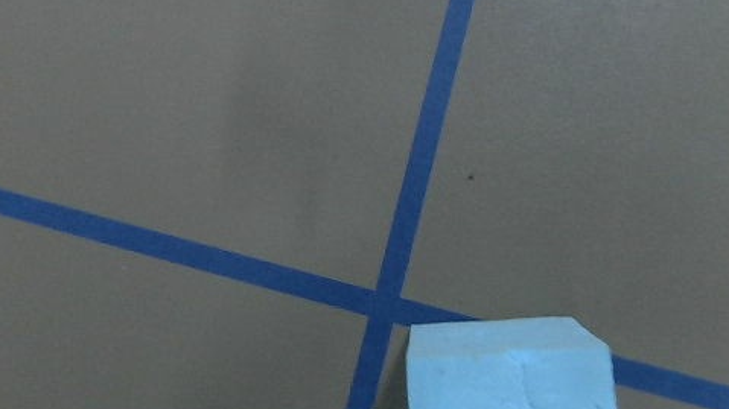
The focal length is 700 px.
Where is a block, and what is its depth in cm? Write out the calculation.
Pixel: (512, 397)
Edges: (410, 405), (615, 405)
Size in pixels = 615 - 410 = 205 px
True size ≈ 6.0 cm
Depth = focal length × true size / size in pixels = 700 × 6.0 / 205 = 20.5 cm
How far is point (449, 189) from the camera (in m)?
0.28
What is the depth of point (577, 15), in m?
0.28
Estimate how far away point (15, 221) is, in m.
0.28
